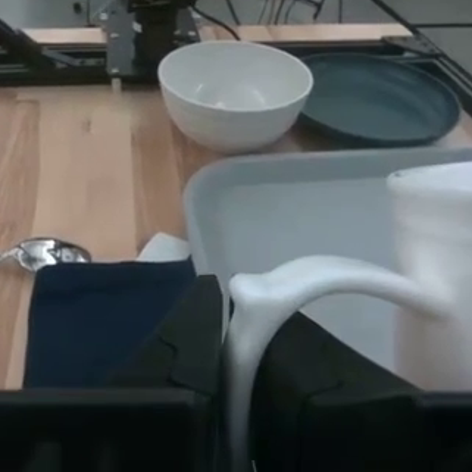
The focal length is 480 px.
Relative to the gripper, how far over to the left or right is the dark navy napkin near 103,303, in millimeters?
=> 63 mm left or so.
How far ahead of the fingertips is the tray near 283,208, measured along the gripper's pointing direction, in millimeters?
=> Approximately 311 mm.
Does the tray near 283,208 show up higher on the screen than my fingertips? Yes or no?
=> Yes.
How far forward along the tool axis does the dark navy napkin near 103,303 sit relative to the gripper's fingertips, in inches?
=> About 8 in.
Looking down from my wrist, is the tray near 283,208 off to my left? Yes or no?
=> No
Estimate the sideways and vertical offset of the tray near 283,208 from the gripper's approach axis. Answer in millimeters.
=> The gripper should go 82 mm right and 94 mm down.
